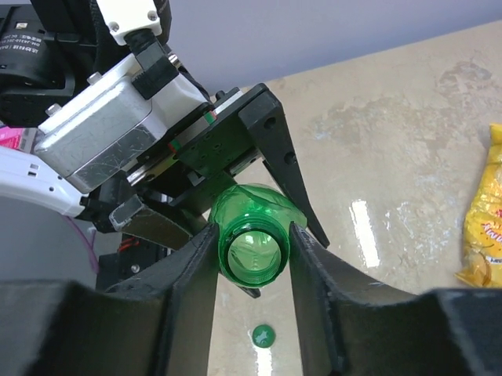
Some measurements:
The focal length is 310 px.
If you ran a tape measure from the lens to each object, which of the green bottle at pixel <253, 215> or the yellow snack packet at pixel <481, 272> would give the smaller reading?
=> The green bottle.
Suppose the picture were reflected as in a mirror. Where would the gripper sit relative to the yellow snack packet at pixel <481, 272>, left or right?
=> Right.
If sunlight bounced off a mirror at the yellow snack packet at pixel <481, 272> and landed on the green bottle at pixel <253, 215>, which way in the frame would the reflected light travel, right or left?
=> Left.
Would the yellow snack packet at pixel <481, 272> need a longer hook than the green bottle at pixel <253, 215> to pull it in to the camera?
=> Yes.
